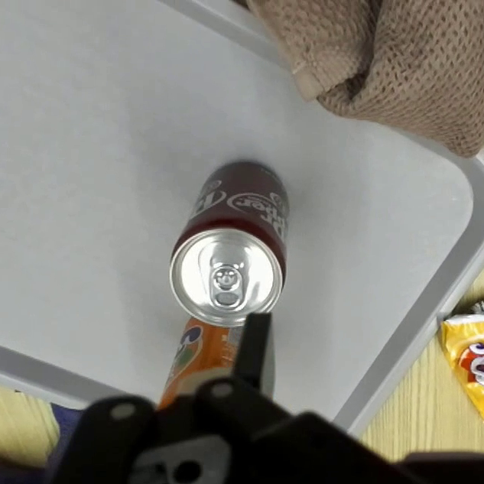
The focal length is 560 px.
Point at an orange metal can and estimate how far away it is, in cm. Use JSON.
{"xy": [210, 352], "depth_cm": 34.0}
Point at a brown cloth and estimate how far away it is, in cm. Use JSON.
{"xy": [434, 67], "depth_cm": 24.9}
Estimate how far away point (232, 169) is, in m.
0.336
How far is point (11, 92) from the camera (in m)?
0.326
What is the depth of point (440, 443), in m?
0.466
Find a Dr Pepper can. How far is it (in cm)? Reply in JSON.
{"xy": [227, 274], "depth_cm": 26.1}
